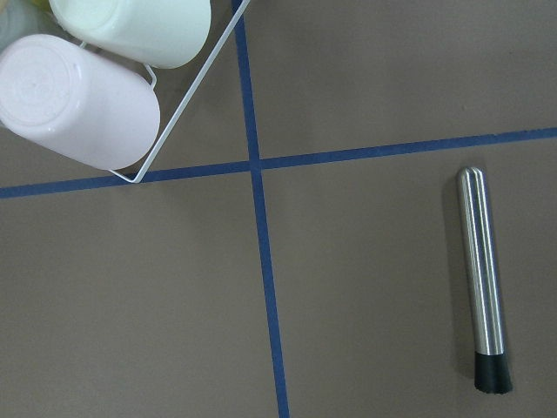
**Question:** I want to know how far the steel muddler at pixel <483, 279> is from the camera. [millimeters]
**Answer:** 383 mm

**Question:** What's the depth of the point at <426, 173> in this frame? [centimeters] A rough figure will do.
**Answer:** 39 cm

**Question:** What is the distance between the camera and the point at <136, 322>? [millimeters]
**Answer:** 381 mm

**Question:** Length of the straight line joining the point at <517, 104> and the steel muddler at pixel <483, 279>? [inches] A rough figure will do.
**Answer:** 7 in

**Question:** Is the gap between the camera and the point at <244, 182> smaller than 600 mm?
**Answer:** yes

